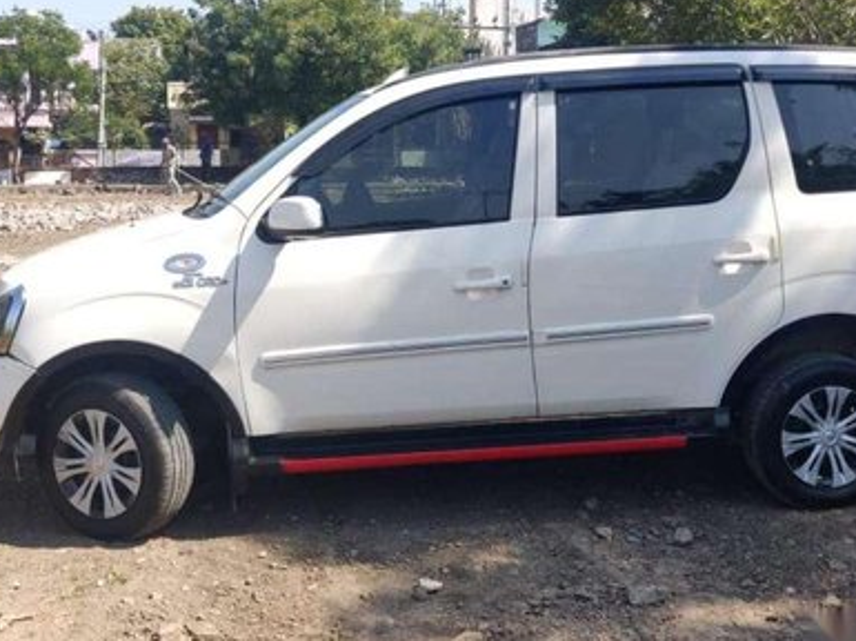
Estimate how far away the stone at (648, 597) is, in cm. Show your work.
Endpoints: (626, 595), (666, 595)
True size ≈ 14.6 cm
Size in pixels = 666 - 626 = 40 px
Focal length ≈ 1270 px
Distance from the camera = focal length * true size / size in pixels = 1270 * 14.6 / 40 = 463.6 cm
